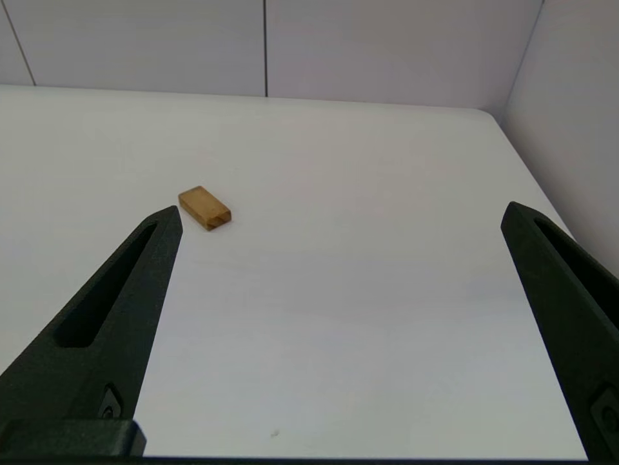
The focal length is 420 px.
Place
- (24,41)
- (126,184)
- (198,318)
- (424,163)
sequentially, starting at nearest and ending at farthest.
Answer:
(198,318) < (126,184) < (424,163) < (24,41)

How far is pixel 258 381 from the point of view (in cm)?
27.5

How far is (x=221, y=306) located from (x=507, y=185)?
353 millimetres

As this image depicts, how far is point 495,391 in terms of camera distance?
27.5 cm

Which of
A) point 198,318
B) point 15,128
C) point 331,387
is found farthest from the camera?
point 15,128

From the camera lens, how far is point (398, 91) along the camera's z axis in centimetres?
64.8

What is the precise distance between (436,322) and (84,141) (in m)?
0.48

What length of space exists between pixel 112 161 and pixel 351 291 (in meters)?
0.34

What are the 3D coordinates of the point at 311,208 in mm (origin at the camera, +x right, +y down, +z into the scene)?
(2, -25, 431)

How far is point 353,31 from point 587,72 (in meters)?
0.30

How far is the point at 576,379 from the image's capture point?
3.44 inches

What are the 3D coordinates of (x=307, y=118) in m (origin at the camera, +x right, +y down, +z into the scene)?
(-0.003, -0.166, 0.607)

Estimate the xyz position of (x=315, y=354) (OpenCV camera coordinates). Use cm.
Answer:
(0.4, 8.6, 29.2)

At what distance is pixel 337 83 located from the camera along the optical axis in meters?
0.65

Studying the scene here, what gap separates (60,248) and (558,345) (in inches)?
15.60

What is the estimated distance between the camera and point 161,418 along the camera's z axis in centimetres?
25.3

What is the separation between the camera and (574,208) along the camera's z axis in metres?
0.47

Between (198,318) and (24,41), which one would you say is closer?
(198,318)

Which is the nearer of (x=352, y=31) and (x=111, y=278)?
(x=111, y=278)

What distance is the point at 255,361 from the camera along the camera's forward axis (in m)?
0.29

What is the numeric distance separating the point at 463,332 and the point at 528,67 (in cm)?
46.1

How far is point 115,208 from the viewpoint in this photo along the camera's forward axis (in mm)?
422
